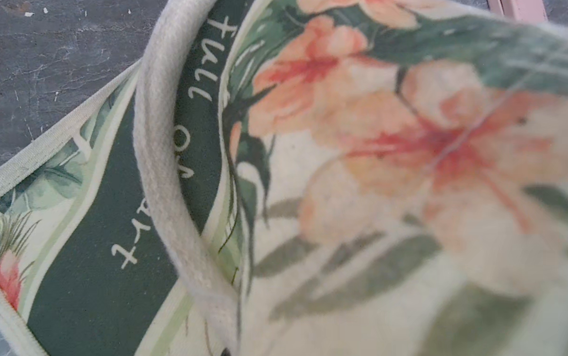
Operator: What's the depth to the floral cloth @ (107, 310)? A rough figure will do.
Robot: roughly 141 mm
Operator: Depth comparison between pixel (71, 244) and pixel (98, 53): which is farther?
Robot: pixel (98, 53)
Operator: Check whether the distance from the camera to pixel (19, 221) is below 410 mm. Yes or no?
Robot: yes
Operator: camera distance: pixel (63, 166) less than pixel (194, 28)? Yes or no?
Robot: no
Operator: What is the depth value of pixel (200, 53)? A rough figure will do.
Robot: roughly 139 mm
